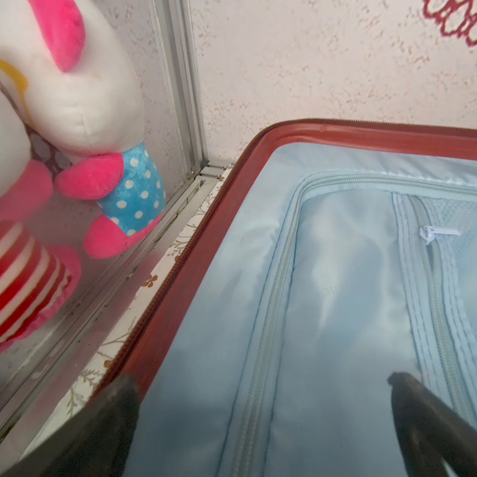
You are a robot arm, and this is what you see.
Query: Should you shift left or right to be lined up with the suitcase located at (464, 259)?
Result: right
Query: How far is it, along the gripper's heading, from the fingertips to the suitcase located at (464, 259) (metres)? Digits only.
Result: 0.067
